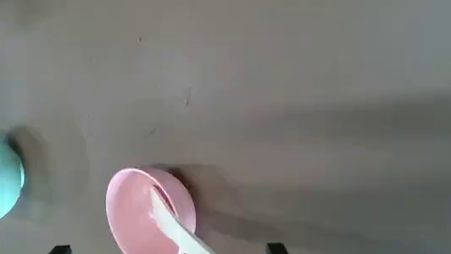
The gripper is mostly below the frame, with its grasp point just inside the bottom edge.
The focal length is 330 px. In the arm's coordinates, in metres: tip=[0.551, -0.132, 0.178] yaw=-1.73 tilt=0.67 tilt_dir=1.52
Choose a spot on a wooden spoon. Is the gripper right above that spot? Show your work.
Wooden spoon: at (194, 245)
Spot straight below the gripper: (305, 162)
Error right in the image ≈ -0.059 m
Error up in the image ≈ -0.062 m
Image right, in the arm's axes = (cos(yaw), sin(yaw)) = (cos(-1.73), sin(-1.73)) = (-0.159, -0.987)
Image up, in the arm's axes = (-sin(yaw), cos(yaw)) = (0.987, -0.159)
Move = error right × image right + error up × image up = -0.059 × (-0.159, -0.987) + (-0.062) × (0.987, -0.159) = (-0.052, 0.068) m
Goal = tip + move = (0.551, -0.132) + (-0.052, 0.068) = (0.499, -0.064) m
Distance to move = √((-0.052)² + 0.068²) = 0.086 m
Lined up (within 0.02 m)? 0.086 ≥ 0.02, so no
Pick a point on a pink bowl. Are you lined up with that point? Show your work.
Pink bowl: at (148, 218)
Spot straight below the gripper: (305, 162)
Error right in the image ≈ -0.187 m
Error up in the image ≈ -0.101 m
Image right, in the arm's axes = (cos(yaw), sin(yaw)) = (cos(-1.73), sin(-1.73)) = (-0.159, -0.987)
Image up, in the arm's axes = (-sin(yaw), cos(yaw)) = (0.987, -0.159)
Move = error right × image right + error up × image up = -0.187 × (-0.159, -0.987) + (-0.101) × (0.987, -0.159) = (-0.070, 0.201) m
Goal = tip + move = (0.551, -0.132) + (-0.070, 0.201) = (0.481, 0.069) m
Distance to move = √((-0.070)² + 0.201²) = 0.213 m
Lined up (within 0.02 m)? 0.213 ≥ 0.02, so no
